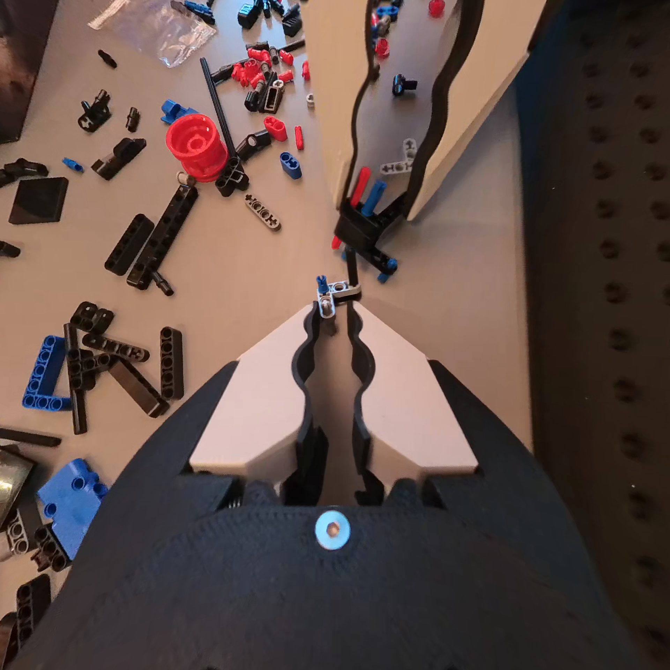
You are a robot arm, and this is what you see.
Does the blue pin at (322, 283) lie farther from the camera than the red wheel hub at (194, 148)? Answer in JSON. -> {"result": false}
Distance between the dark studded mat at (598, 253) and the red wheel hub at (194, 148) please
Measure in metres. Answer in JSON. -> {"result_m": 0.227}
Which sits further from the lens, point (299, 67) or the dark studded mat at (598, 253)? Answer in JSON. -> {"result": "point (299, 67)"}
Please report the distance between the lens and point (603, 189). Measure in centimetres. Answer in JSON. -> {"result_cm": 13.7}
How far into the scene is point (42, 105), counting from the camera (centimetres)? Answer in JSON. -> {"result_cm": 20.7}
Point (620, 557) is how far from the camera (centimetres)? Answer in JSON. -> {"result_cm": 10.4}
